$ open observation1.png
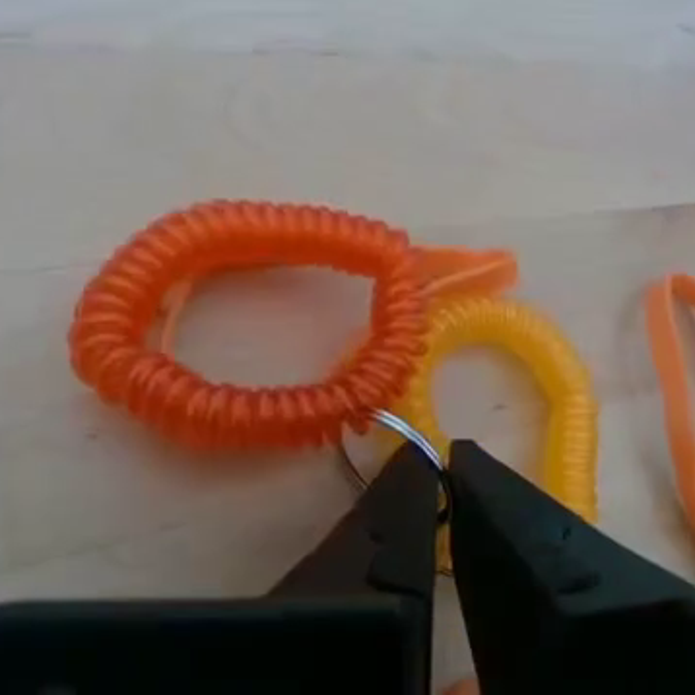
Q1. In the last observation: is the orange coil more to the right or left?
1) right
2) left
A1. 2) left

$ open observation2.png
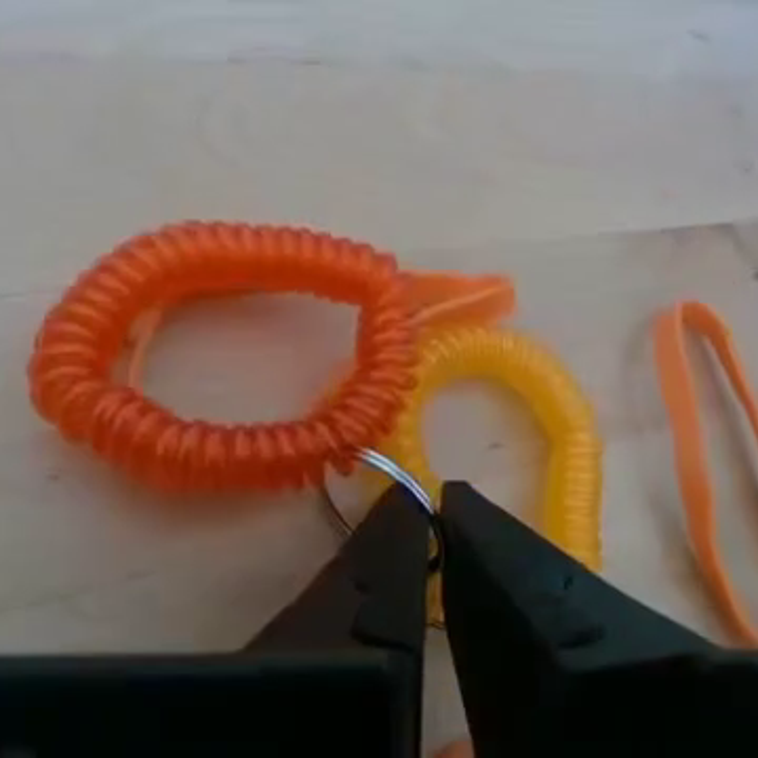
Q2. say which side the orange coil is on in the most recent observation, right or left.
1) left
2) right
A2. 1) left

